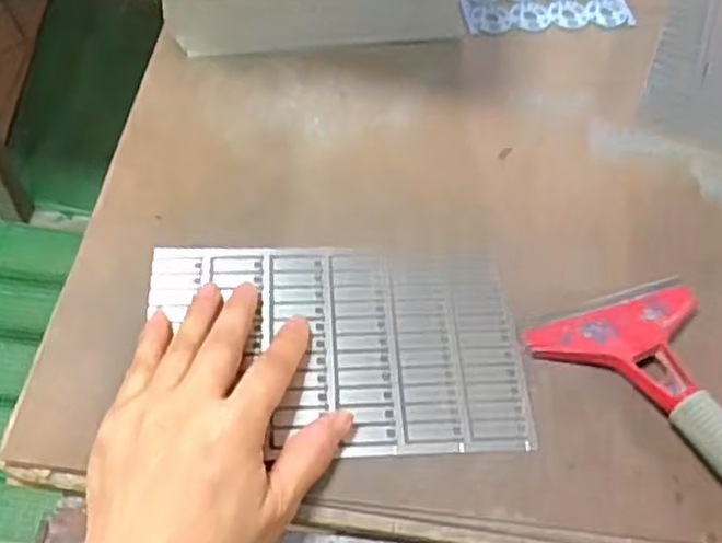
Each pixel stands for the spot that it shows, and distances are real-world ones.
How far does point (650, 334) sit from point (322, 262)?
0.18 m

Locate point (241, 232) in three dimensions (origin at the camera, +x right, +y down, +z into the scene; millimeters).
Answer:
(-68, -22, 431)

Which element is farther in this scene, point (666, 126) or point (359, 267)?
point (666, 126)

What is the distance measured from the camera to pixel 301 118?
48.4cm

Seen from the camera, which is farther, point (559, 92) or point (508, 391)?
point (559, 92)

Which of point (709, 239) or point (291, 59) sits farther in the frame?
point (291, 59)

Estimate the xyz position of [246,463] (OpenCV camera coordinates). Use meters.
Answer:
(-0.048, 0.081, 0.319)

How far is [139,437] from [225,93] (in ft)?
0.81

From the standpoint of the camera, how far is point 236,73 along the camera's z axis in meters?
0.50

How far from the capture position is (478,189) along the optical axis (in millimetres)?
458

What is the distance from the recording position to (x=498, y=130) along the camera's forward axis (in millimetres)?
490

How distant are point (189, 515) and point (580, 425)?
19.3 centimetres

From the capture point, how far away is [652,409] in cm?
38.3

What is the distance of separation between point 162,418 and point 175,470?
2.5 centimetres

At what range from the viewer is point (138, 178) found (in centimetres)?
44.3

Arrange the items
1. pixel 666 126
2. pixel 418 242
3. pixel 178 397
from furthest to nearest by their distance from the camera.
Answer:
pixel 666 126
pixel 418 242
pixel 178 397

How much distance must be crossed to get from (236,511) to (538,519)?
0.461 feet

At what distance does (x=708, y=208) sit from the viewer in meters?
0.47

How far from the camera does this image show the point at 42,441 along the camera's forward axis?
35.6 cm

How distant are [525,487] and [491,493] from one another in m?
0.02

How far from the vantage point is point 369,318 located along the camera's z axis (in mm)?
403

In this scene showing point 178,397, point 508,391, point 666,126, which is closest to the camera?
point 178,397

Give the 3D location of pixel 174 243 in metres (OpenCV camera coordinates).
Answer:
(-0.103, -0.015, 0.421)
